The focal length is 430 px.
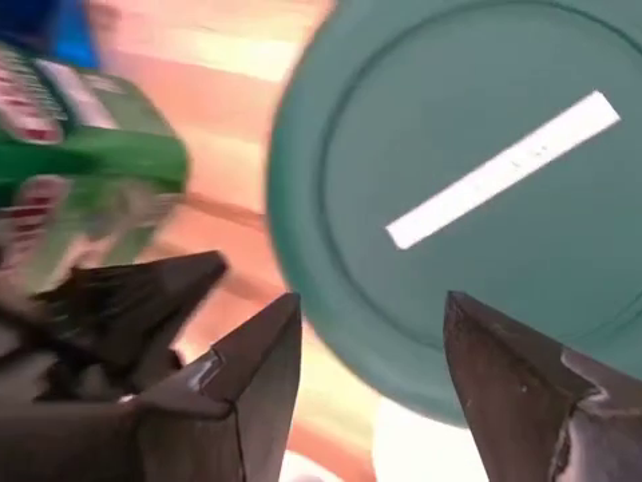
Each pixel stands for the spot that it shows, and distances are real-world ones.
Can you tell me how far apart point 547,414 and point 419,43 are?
17.0cm

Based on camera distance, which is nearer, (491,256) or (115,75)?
(491,256)

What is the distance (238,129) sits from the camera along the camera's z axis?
299 millimetres

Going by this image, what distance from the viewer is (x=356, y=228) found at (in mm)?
214

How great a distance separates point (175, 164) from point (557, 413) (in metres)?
0.292

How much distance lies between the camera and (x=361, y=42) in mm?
203

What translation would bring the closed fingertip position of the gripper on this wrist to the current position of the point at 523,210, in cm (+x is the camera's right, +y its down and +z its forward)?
(7.0, -3.1, 6.8)

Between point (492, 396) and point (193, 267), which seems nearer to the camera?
point (492, 396)

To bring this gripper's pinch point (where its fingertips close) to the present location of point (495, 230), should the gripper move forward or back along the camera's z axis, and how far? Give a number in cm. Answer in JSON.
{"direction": "forward", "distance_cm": 7.5}

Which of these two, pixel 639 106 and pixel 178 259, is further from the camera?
pixel 178 259

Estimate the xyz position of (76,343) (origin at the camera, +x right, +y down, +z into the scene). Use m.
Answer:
(-0.117, 0.049, 0.211)

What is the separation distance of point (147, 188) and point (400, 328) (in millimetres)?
192

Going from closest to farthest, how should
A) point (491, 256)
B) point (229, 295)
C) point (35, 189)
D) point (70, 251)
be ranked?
point (491, 256), point (35, 189), point (70, 251), point (229, 295)

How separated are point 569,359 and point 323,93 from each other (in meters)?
0.177

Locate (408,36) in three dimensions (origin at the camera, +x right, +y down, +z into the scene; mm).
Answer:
(39, -91, 191)

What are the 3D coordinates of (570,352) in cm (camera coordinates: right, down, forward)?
(4.1, 1.8, 7.0)

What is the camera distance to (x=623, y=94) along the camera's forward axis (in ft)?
0.510

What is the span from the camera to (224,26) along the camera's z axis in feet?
0.962

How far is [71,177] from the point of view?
23.6 centimetres

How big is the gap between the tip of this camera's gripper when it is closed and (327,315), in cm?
12.2

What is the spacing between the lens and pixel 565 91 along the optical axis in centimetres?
16.5

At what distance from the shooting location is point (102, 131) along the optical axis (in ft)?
0.847

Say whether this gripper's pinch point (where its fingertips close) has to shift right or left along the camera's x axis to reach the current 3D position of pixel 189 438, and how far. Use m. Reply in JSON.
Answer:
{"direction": "left", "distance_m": 0.027}

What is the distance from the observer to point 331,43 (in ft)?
0.695

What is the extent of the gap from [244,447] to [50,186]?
0.220 metres

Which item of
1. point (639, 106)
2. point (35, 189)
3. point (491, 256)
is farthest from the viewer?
point (35, 189)

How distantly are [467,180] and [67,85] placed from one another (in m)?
0.240
